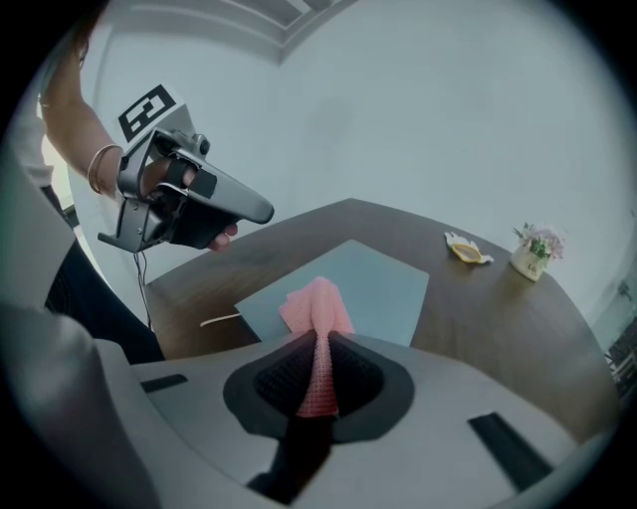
1. Which of the surface at (407, 128) or the surface at (339, 240) is the shorter distance from the camera?
surface at (339, 240)
2. Are the camera and the surface at (351, 135) less than 30 centimetres apart?
No.
3. Where in the image do you see the pink cloth, and how far from the camera (in centimetres)?
(316, 303), 12.4 centimetres
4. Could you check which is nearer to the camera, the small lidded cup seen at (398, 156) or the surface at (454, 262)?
Small lidded cup not found.
